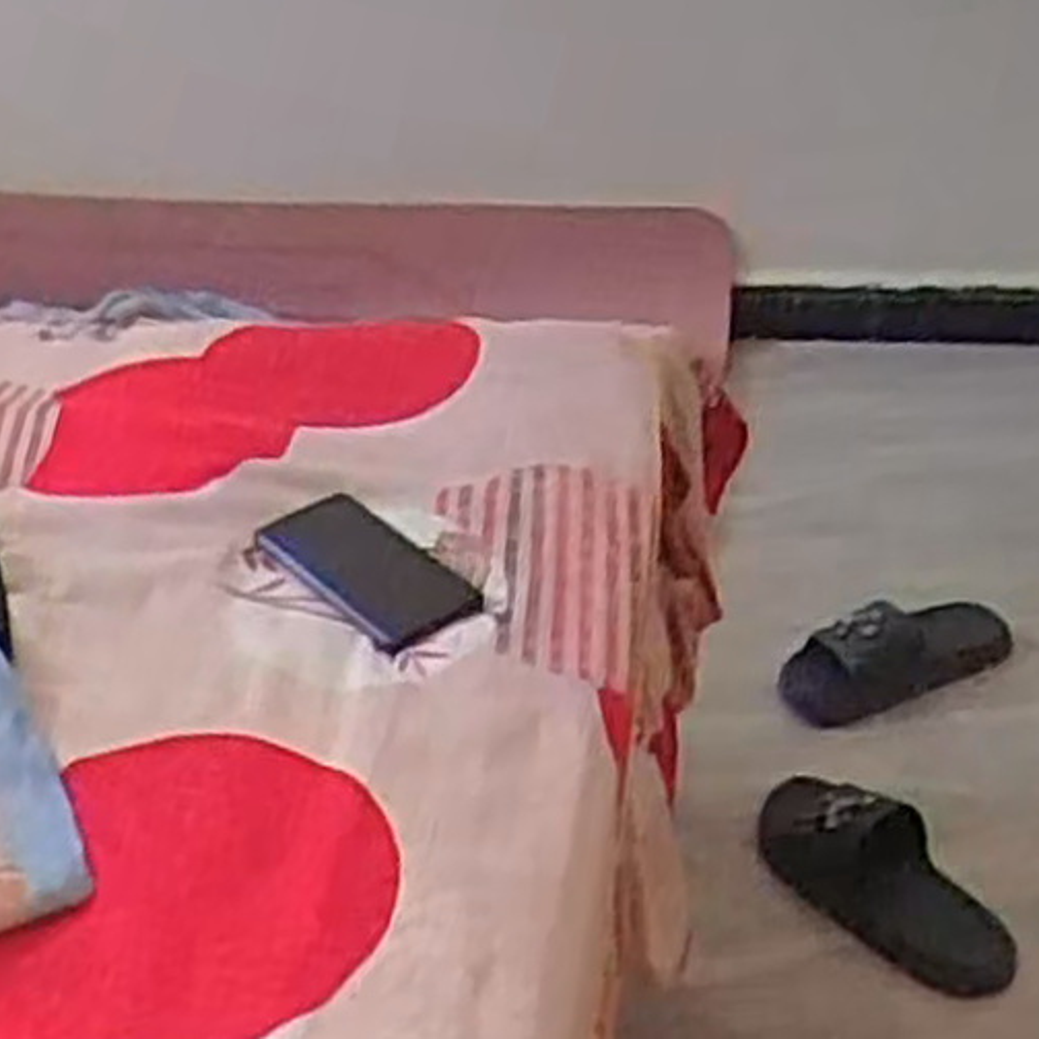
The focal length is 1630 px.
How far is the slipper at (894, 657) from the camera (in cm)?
177.0
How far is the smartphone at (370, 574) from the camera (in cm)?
108.8
